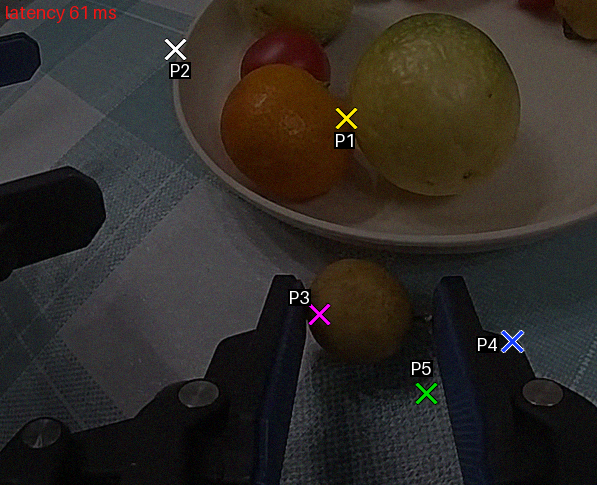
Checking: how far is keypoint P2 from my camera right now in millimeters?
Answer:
244 millimetres
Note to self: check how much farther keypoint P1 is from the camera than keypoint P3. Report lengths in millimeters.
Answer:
21 millimetres
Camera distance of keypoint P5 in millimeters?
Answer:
128 millimetres
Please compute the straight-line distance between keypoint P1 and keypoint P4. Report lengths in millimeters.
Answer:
77 millimetres
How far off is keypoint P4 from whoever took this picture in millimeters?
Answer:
96 millimetres
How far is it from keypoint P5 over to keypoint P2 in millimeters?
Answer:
199 millimetres
